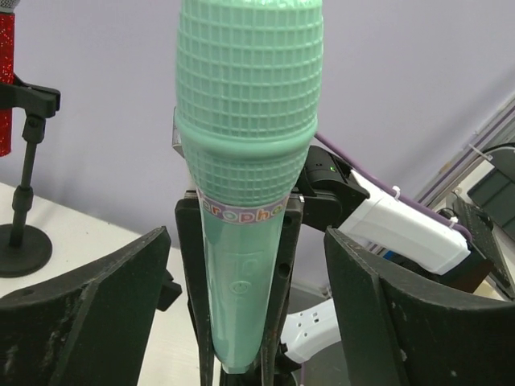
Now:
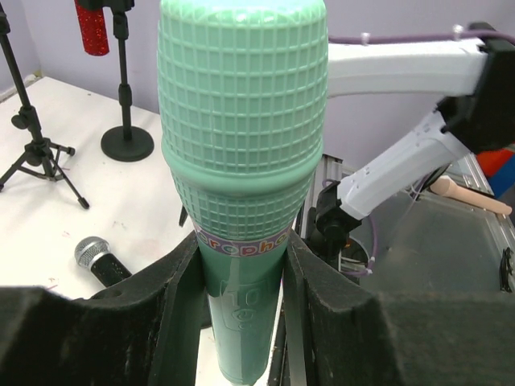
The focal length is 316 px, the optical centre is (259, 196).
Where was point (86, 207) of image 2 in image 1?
out of view
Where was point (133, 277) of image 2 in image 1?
on the gripper
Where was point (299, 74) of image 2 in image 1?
moved
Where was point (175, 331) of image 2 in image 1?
on the gripper
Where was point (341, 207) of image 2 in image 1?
[286, 353]
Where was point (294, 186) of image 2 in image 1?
moved
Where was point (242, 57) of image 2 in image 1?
moved
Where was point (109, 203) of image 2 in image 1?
out of view
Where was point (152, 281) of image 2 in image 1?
on the gripper
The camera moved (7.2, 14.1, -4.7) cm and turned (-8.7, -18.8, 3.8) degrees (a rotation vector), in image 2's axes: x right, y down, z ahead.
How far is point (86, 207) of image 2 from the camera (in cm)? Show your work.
Same point in image 1: out of view, so can't triangulate
Depth by eye ≈ 56.9 cm
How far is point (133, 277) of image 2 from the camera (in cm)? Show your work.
Same point in image 1: it moves with the camera, so can't triangulate
Depth by eye ≈ 8.9 cm
